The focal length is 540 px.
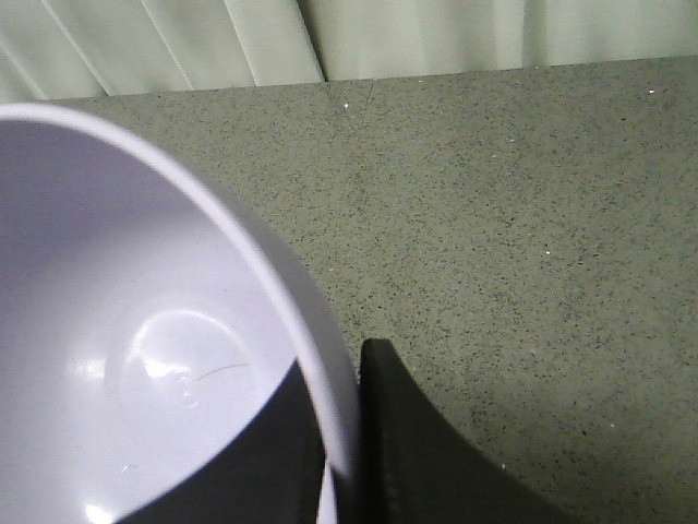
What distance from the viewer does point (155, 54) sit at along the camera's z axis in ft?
2.36

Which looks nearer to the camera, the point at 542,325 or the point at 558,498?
the point at 558,498

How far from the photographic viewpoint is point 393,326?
0.45 m

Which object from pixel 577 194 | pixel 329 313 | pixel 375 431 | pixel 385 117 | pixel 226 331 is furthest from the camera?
pixel 385 117

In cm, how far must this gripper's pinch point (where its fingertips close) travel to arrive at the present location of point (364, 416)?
2.9

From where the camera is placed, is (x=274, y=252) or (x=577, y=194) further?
(x=577, y=194)

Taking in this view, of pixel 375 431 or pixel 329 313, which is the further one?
pixel 329 313

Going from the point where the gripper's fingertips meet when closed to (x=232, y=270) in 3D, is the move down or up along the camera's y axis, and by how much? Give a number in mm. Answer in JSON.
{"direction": "up", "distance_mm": 23}

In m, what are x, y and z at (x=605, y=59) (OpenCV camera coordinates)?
(0.280, -0.201, 0.591)

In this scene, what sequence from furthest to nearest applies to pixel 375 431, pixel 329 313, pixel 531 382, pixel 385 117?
pixel 385 117 > pixel 531 382 > pixel 329 313 > pixel 375 431

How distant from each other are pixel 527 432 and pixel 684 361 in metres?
0.12

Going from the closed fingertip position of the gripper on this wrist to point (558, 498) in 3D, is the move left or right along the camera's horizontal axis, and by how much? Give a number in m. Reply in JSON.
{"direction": "right", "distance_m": 0.135}

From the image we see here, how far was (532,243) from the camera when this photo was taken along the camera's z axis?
0.47m

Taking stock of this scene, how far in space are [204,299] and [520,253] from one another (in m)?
0.37

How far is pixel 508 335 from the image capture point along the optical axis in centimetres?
42.2

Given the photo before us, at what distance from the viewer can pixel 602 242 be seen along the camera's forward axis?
0.45m

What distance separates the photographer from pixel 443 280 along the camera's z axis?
18.41 inches

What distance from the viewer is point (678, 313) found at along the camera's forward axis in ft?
1.32

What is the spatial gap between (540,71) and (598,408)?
0.38m

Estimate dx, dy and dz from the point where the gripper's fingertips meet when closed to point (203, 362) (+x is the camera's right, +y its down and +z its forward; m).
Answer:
(-0.041, 0.004, 0.034)

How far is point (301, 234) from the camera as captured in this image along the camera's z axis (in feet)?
1.77

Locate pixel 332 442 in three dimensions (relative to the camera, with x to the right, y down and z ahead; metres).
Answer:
(-0.002, 0.029, 0.080)

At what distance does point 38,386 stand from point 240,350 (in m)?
0.06

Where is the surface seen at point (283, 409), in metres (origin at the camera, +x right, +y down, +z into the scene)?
(-0.010, 0.026, 0.086)

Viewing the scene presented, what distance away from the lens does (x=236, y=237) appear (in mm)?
92

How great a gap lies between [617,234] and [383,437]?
437 millimetres

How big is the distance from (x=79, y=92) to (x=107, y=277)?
74.7cm
